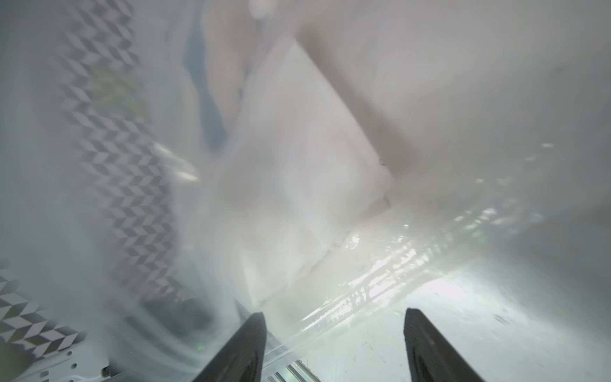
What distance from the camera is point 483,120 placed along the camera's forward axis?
0.355ft

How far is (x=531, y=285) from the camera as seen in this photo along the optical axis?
103 mm

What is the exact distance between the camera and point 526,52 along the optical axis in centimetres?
9.4

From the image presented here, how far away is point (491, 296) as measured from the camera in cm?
11.6

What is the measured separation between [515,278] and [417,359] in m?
0.073

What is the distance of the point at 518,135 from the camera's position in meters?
0.101

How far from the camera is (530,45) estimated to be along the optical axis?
9.3cm

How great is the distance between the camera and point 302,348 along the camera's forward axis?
22.3 cm

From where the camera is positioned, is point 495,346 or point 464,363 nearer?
point 464,363

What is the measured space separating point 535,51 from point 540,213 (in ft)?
0.221

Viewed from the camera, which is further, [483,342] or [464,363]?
[483,342]

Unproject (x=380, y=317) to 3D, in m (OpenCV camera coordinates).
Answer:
(0.057, 0.089, 0.163)

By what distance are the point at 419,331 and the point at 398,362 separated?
10.8cm

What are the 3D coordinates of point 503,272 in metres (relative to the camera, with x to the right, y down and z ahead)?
(0.103, 0.039, 0.111)

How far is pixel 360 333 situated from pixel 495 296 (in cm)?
10.1

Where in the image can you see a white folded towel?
(298, 166)

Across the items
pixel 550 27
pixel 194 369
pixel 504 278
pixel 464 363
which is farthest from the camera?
pixel 194 369

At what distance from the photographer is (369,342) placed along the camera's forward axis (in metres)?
0.171
